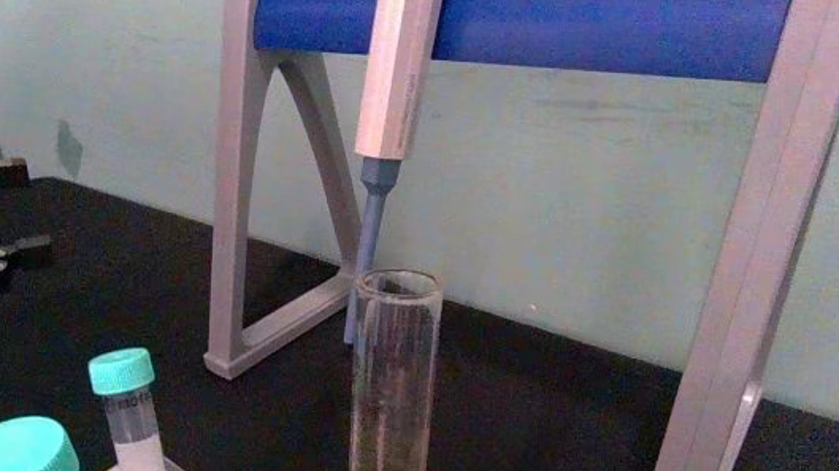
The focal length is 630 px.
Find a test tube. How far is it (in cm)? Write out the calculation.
Pixel: (387, 389)
Endpoints: (351, 445), (427, 449)
Apparent span = √((427 - 351)² + (449 - 445)²) = 76 px
Real span ≈ 1.5 cm
Depth = focal length · real span / apparent span = 630 · 1.5 / 76 = 12.4 cm
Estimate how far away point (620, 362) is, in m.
0.41
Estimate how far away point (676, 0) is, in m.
0.22
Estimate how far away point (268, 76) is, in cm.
37.1
